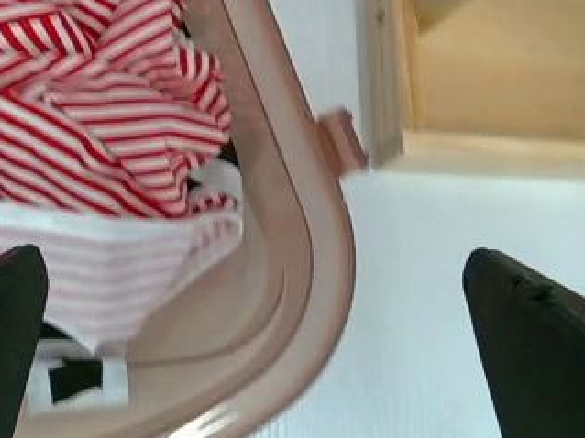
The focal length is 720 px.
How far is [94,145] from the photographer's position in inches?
14.04

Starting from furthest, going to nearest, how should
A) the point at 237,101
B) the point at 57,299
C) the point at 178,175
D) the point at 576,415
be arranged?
the point at 237,101 → the point at 178,175 → the point at 57,299 → the point at 576,415

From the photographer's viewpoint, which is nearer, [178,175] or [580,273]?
[178,175]

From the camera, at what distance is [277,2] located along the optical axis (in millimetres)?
522

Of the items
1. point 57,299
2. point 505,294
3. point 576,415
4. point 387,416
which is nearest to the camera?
point 576,415

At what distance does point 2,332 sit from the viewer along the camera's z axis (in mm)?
122

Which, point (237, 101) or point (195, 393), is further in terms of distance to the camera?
point (237, 101)

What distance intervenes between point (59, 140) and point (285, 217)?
14.1 cm

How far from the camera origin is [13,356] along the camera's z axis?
0.128m

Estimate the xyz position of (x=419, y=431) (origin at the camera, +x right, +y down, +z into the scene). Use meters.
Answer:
(0.084, 0.142, 0.492)

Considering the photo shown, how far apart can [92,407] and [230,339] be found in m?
0.086

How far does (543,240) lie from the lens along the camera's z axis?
54.5cm

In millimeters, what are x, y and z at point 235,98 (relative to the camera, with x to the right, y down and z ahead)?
(-35, -75, 437)

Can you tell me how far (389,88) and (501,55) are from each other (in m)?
0.124

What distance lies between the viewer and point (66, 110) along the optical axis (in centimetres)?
34.8

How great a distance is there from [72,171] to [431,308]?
27.4 centimetres

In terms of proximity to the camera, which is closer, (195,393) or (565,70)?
(195,393)

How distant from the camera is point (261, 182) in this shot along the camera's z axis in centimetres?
44.5

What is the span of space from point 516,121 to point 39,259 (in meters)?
0.476

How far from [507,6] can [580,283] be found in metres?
0.225

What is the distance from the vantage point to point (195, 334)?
428 mm

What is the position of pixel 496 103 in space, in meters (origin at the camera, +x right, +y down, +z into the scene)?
(0.157, -0.090, 0.551)

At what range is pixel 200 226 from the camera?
41.2cm
